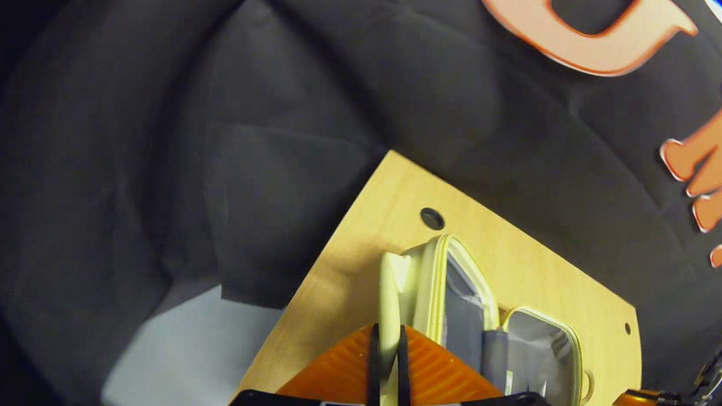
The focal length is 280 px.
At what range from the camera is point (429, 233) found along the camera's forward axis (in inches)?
19.96

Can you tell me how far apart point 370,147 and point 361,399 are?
609 millimetres

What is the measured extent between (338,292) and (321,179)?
1.335ft

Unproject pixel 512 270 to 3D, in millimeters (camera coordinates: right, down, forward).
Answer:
(332, 169, 532)

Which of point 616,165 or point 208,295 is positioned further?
point 208,295

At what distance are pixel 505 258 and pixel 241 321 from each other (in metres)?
0.997

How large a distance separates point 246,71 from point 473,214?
0.631 meters

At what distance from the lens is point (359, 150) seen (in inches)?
25.60

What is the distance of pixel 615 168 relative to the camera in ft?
1.222

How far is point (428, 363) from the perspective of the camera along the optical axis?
4.02 inches

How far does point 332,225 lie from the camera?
2.613ft

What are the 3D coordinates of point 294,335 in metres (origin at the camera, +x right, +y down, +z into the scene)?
(-0.081, 0.173, 0.283)

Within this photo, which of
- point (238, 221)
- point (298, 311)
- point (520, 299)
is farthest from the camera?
point (238, 221)

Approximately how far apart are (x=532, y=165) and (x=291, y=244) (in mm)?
686

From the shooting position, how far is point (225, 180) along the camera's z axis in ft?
2.136

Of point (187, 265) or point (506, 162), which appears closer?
point (506, 162)

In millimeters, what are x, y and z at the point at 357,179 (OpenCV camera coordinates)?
(-11, -69, 705)

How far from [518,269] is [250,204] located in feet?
2.283

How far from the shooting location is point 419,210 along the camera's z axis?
21.40 inches

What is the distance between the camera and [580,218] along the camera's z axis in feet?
1.603

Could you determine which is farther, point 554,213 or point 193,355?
point 193,355

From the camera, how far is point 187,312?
35.59 inches

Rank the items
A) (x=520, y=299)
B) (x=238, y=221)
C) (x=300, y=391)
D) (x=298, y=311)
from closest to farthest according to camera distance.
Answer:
(x=300, y=391)
(x=298, y=311)
(x=520, y=299)
(x=238, y=221)
